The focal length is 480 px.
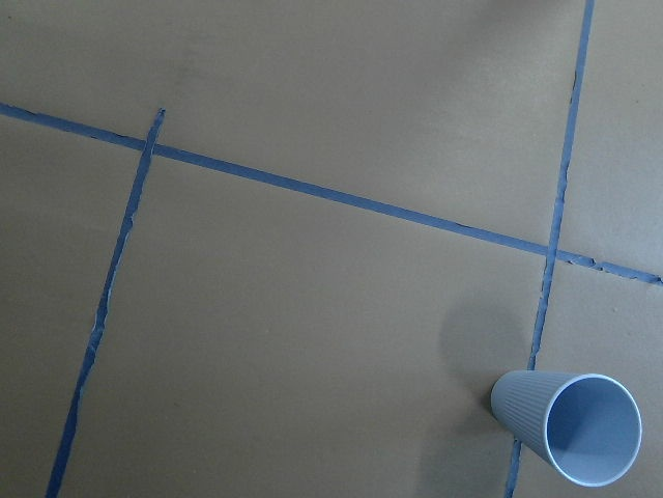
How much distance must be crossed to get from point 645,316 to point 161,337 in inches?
18.85

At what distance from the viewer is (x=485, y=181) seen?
48.0 centimetres

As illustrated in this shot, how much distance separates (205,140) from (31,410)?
0.887ft

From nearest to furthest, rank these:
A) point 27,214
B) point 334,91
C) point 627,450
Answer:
1. point 627,450
2. point 27,214
3. point 334,91

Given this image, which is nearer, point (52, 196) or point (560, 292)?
point (52, 196)

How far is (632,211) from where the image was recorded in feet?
1.655

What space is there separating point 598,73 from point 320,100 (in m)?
0.303

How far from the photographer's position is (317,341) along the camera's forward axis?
17.27 inches

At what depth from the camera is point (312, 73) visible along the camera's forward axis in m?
0.461

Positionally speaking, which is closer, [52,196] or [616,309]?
[52,196]

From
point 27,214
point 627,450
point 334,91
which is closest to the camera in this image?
point 627,450

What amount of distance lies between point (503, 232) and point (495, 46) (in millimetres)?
193

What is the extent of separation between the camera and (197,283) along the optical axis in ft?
1.397

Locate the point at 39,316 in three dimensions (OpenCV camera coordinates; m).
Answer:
(-0.245, 0.055, 0.403)

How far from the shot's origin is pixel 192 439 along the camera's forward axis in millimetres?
414

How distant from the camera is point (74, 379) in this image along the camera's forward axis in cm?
40.3

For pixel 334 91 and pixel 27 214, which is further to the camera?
pixel 334 91

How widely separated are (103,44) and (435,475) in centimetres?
49.5

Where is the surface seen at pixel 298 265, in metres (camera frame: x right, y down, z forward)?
(-0.030, 0.012, 0.442)

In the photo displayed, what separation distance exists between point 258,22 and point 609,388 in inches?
17.39

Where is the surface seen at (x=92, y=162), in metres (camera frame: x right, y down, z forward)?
(-0.209, -0.078, 0.421)

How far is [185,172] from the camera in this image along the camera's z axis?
43.3 centimetres

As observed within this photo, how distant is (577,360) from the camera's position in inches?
18.88
